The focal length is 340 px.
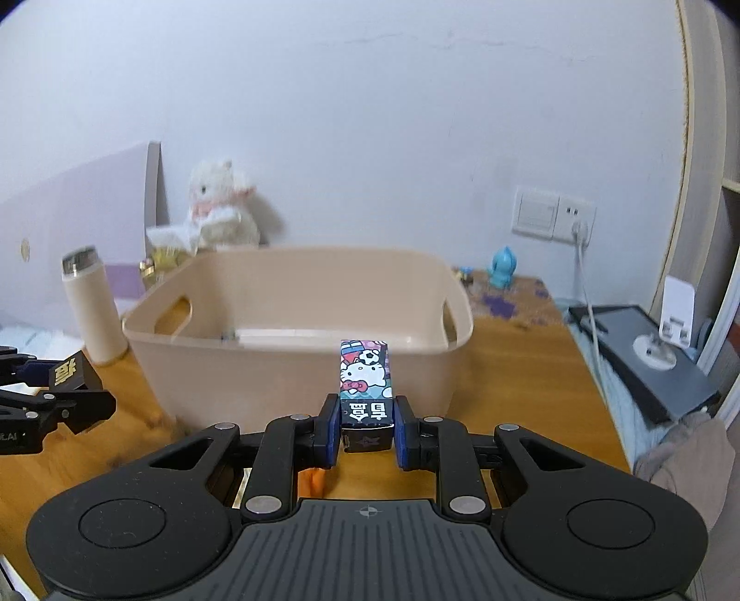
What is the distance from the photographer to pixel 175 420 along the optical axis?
0.943ft

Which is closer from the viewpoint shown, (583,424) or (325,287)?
(583,424)

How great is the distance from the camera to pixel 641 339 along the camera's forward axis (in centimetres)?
49.2

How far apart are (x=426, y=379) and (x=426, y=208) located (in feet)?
1.558

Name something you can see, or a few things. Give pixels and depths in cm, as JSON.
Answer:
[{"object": "white cartoon cat", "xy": [366, 389], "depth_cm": 13.9}]

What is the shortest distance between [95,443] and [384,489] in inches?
11.78

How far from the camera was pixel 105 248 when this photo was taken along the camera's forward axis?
2.276 ft

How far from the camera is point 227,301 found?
0.425 m

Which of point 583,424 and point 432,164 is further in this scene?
point 432,164

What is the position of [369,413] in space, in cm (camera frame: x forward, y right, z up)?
(13.1, 0.1, -3.4)

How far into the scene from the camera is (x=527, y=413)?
1.070 feet

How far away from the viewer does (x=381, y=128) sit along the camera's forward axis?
0.564m

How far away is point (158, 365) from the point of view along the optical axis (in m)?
0.242

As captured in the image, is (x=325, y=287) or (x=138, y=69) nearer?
(x=325, y=287)

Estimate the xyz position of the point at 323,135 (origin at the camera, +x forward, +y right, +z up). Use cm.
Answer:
(58.7, -8.3, 36.0)

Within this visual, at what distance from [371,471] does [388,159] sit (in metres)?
0.538

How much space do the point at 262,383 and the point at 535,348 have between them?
0.357 meters

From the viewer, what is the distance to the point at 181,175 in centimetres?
67.0
